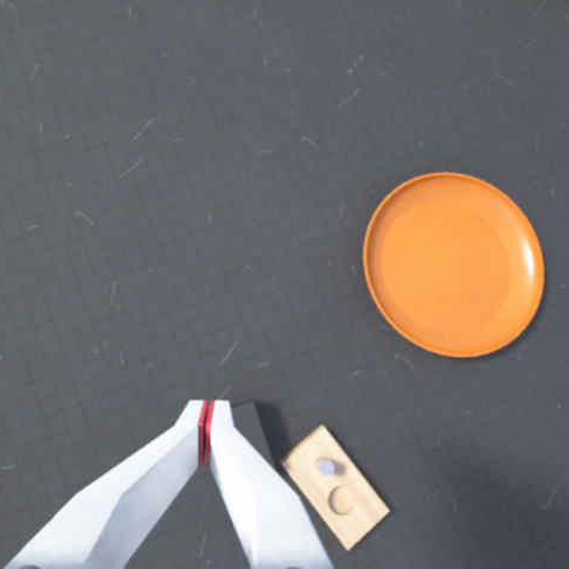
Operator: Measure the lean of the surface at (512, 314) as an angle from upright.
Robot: approx. 58 deg
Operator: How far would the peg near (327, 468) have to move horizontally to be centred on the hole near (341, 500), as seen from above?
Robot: approx. 1.0 inches
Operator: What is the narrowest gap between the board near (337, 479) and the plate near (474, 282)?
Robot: approx. 3.2 inches
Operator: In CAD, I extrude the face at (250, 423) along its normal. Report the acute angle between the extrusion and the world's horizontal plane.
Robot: approx. 90 deg
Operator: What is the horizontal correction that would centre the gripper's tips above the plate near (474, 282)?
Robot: approx. 7.7 inches
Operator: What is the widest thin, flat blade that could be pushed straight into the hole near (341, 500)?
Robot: approx. 0.7 inches
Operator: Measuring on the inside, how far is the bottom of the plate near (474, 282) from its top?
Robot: approx. 0.5 inches
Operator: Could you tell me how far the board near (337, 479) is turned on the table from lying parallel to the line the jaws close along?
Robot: approx. 51 deg
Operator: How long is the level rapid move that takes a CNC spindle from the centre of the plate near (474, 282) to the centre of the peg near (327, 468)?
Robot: approx. 6.6 inches
